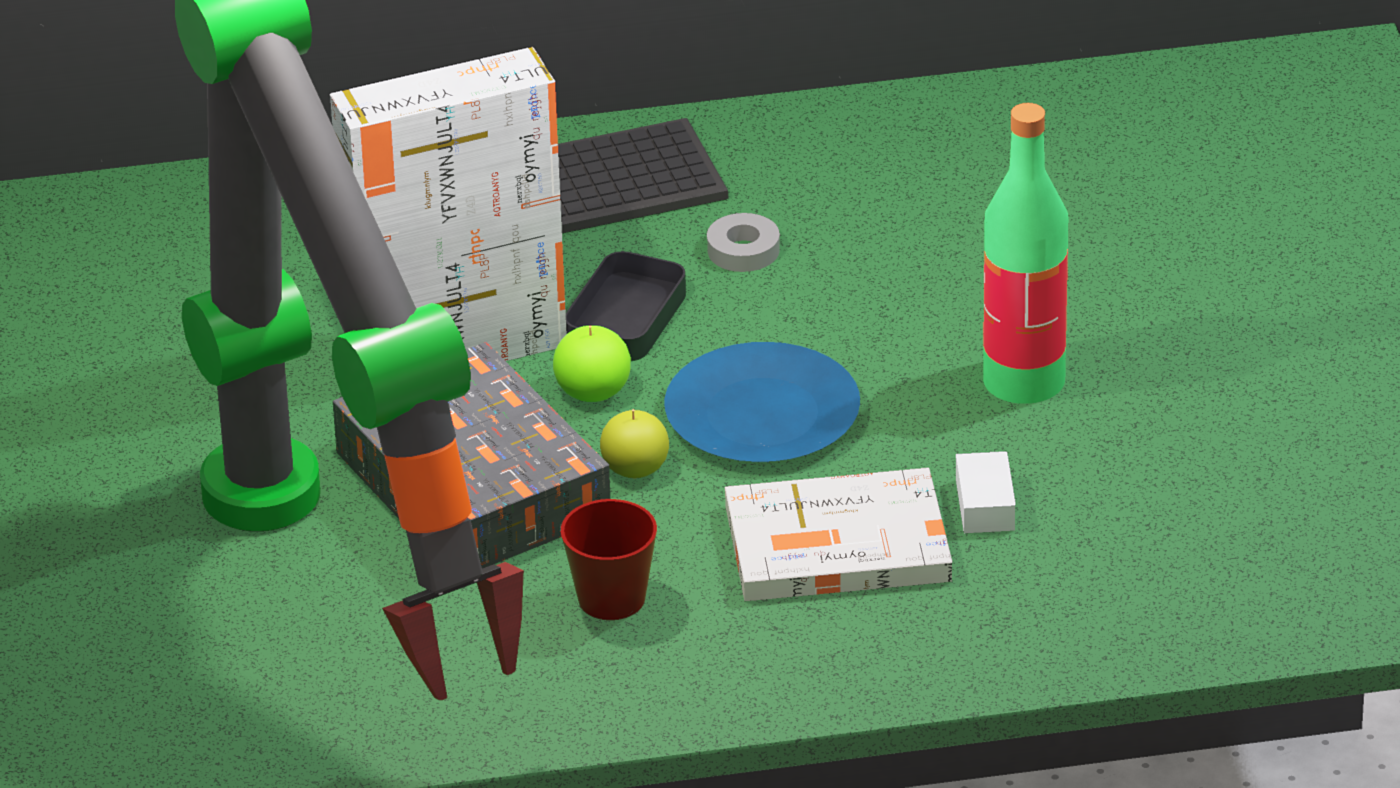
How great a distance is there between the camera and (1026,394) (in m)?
5.384

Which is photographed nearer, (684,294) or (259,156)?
(259,156)

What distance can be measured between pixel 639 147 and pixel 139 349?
0.551 m

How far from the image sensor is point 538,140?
5323 millimetres

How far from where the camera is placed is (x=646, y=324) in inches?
216.33

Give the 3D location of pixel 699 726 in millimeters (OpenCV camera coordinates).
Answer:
(0, 287, 5041)

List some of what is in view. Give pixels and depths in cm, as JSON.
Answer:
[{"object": "block", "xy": [985, 492], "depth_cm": 524.1}, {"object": "box", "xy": [837, 534], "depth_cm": 520.7}]

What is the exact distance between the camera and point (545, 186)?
5357mm

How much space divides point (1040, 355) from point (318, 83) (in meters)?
0.812

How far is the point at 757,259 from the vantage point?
5557mm

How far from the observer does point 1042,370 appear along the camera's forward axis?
5.370 metres

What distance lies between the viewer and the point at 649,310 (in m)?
5.512

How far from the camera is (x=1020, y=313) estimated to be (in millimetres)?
5327

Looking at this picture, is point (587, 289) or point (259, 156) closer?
point (259, 156)

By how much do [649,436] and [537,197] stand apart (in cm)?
25.5

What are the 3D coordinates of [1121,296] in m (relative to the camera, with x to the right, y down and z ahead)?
(0.399, -0.092, 5.518)

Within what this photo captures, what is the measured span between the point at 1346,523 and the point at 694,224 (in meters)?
0.755
